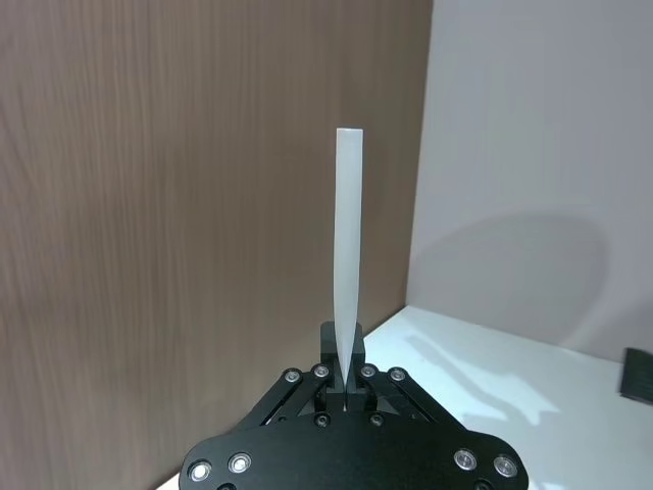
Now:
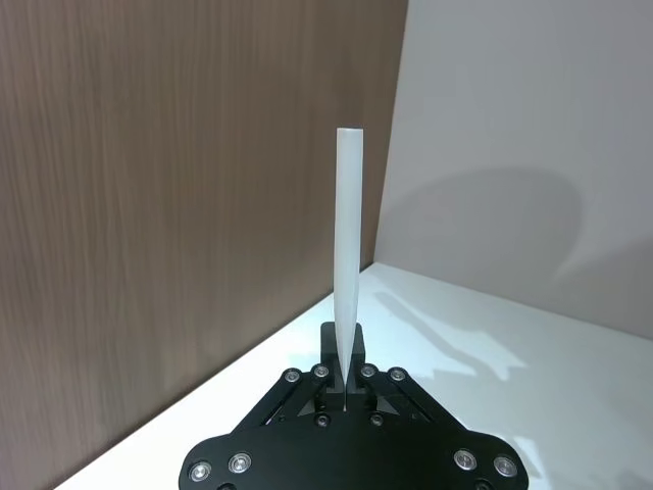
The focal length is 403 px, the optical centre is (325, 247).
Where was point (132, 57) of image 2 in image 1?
[191, 151]
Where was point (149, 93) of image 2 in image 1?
[204, 177]
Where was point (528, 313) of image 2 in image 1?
[562, 356]
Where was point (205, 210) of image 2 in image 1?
[248, 268]
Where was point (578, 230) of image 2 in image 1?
[606, 272]
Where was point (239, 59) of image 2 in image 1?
[276, 140]
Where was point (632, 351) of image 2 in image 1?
out of view
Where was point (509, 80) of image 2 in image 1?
[526, 132]
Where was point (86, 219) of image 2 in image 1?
[153, 282]
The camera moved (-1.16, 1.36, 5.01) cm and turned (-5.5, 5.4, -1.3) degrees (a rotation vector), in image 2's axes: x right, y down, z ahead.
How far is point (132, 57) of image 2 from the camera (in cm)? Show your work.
In image 1: (191, 151)
Lens distortion: small
With the camera's turn undone = (191, 151) rotated by (5.5, -5.4, 1.3) degrees = (145, 101)
Disparity in y = 101 - 57 = 44 px
Pixels from centre = 101 - 247 = -146 px
Depth = (focal length · move down - pixels from centre · move ahead) / disparity = (403 · 1.36 - (-146) · 5.01) / 44 = (548.08 - (-731.46)) / 44 = 1279.54 / 44 = 29.1 cm
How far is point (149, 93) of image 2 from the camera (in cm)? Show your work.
In image 1: (204, 177)
Lens distortion: small
With the camera's turn undone = (204, 177) rotated by (5.5, -5.4, 1.3) degrees = (160, 130)
Disparity in y = 130 - 93 = 37 px
Pixels from centre = 130 - 247 = -117 px
Depth = (focal length · move down - pixels from centre · move ahead) / disparity = (403 · 1.36 - (-117) · 5.01) / 37 = (548.08 - (-586.17)) / 37 = 1134.25 / 37 = 30.7 cm
